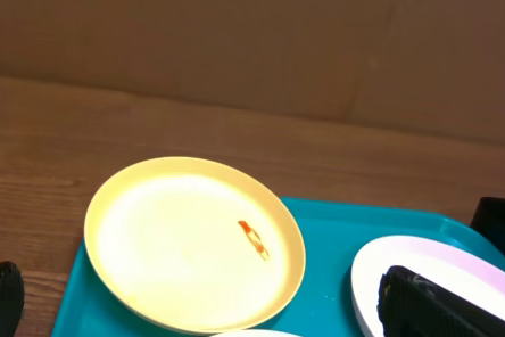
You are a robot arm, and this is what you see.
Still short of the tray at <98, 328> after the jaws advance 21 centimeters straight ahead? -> no
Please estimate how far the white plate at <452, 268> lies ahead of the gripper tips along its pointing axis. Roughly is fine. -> Approx. 20 centimeters.
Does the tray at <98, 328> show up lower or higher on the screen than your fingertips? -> In the picture, the tray at <98, 328> appears lower than the fingertips.
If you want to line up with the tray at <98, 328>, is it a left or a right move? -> Left, that's it.
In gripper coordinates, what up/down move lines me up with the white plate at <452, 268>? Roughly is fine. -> The gripper should go 18 centimeters down.
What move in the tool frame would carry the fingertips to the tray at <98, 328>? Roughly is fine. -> Shift 7 centimeters left, 14 centimeters down and 10 centimeters forward.
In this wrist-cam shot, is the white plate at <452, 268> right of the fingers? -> yes
